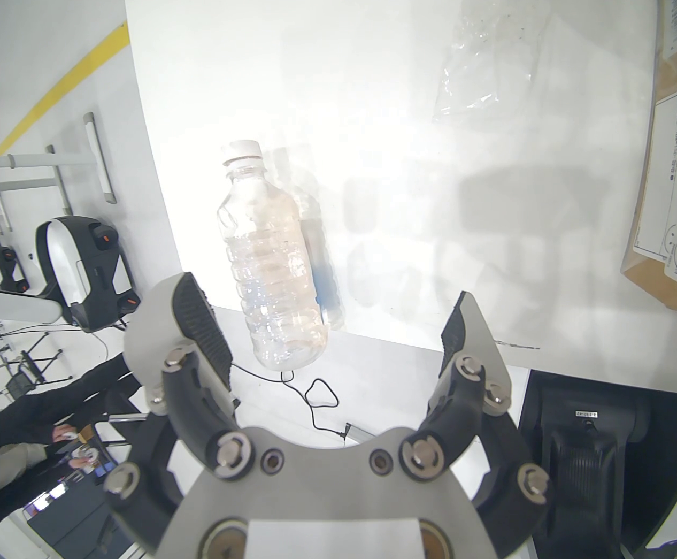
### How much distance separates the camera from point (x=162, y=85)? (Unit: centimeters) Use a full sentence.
Looking through the camera, point (x=162, y=85) is about 24.4 centimetres away.

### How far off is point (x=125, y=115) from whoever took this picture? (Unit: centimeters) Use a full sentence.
Seen from the camera, point (x=125, y=115) lies at a depth of 113.7 centimetres.

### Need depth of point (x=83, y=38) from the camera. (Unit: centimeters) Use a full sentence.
The distance from the camera to point (x=83, y=38) is 109.9 centimetres.

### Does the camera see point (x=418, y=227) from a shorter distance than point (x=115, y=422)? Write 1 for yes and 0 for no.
1

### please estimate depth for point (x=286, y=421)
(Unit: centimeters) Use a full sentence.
Looking through the camera, point (x=286, y=421) is about 137.4 centimetres away.

